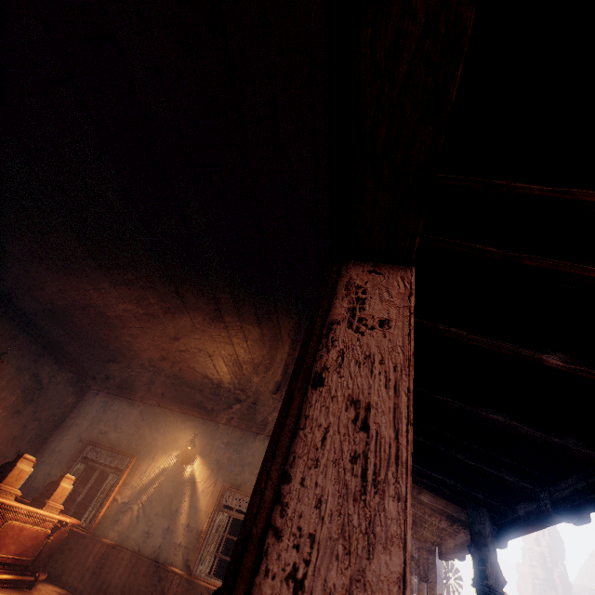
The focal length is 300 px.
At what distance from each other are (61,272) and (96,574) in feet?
19.9

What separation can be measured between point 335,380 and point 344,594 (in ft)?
1.32

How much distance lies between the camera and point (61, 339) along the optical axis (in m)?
7.45

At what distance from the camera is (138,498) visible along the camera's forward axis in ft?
22.7

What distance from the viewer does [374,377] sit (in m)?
0.79

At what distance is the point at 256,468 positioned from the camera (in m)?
7.18

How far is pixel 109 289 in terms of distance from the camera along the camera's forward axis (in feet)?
16.9

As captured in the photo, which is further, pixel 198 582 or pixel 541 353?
pixel 198 582

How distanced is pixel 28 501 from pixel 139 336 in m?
4.37

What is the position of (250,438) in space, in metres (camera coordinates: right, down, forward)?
(-1.21, 3.64, 7.68)

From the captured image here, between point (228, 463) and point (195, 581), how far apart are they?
2119 millimetres

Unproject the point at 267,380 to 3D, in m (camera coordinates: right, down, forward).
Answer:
(-0.60, 1.66, 5.93)

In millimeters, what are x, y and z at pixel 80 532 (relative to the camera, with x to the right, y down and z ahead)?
(-4692, 5073, 6430)

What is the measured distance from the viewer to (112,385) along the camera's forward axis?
29.2 ft

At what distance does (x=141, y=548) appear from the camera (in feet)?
20.5

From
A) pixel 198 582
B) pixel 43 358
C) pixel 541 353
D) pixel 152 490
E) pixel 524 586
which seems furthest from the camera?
pixel 524 586

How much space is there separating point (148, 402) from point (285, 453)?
9.35m

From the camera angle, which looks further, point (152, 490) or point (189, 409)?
point (189, 409)

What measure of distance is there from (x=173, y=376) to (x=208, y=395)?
96cm

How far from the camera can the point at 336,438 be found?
0.68m

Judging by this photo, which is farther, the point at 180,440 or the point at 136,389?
the point at 136,389

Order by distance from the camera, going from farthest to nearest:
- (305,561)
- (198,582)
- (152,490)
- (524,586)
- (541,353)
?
(524,586)
(152,490)
(198,582)
(541,353)
(305,561)

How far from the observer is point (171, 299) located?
485cm
